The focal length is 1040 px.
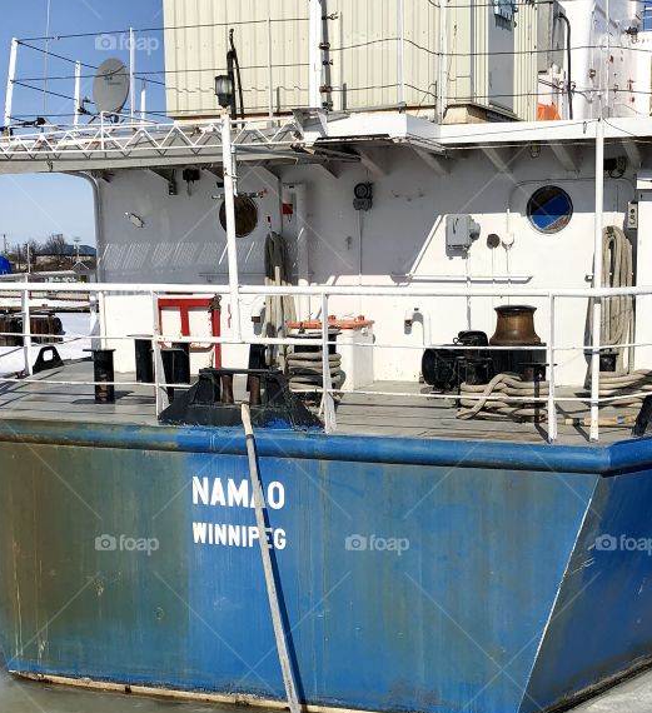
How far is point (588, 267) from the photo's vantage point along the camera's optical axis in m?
9.07

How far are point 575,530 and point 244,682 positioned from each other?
9.25 ft

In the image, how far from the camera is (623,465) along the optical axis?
21.8 feet

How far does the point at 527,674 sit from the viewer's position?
7190 millimetres

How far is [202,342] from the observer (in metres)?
6.78

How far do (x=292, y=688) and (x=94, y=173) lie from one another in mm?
5876

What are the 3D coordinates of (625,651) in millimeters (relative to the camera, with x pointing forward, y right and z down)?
(7841, 2252, 2214)

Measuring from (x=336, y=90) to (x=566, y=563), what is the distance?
191 inches

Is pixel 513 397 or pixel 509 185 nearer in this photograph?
pixel 513 397

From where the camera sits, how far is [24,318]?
8884 mm

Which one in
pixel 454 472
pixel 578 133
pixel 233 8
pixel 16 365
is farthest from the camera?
pixel 16 365

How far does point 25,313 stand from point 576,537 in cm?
483

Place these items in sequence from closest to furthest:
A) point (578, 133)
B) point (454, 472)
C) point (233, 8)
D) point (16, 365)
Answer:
point (454, 472)
point (578, 133)
point (233, 8)
point (16, 365)

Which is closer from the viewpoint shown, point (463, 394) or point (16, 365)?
point (463, 394)

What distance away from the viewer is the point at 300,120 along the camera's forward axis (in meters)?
8.33

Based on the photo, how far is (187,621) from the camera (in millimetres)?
7917

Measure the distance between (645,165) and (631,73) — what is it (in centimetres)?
334

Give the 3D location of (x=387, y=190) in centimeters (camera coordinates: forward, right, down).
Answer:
(955, 57, -153)

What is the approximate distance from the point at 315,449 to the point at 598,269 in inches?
118

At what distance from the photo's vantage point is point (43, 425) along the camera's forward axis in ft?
26.4

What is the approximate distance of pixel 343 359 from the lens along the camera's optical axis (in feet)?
28.8

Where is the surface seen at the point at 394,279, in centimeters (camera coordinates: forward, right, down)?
(957, 64, -71)

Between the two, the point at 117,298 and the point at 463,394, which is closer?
the point at 463,394
